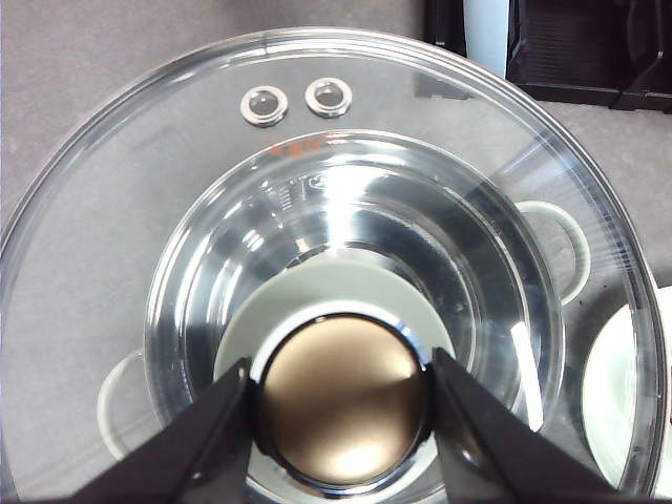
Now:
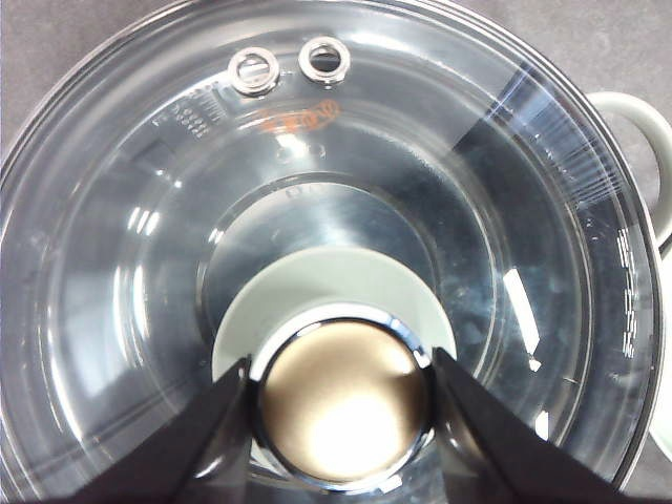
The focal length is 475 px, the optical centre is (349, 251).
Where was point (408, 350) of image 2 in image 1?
moved
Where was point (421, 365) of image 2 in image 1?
moved
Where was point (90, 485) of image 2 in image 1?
on the gripper
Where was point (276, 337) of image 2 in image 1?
moved
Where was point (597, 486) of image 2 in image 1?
on the gripper
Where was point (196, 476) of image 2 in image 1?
on the gripper
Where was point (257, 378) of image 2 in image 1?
moved
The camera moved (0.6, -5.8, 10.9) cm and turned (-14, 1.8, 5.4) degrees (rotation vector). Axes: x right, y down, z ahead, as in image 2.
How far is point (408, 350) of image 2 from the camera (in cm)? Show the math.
Match in image 1: it moved, so can't triangulate
Depth by eye ~ 11.8 cm
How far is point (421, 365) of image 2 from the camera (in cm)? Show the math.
Match in image 1: it moved, so can't triangulate
Depth by eye ~ 11.6 cm
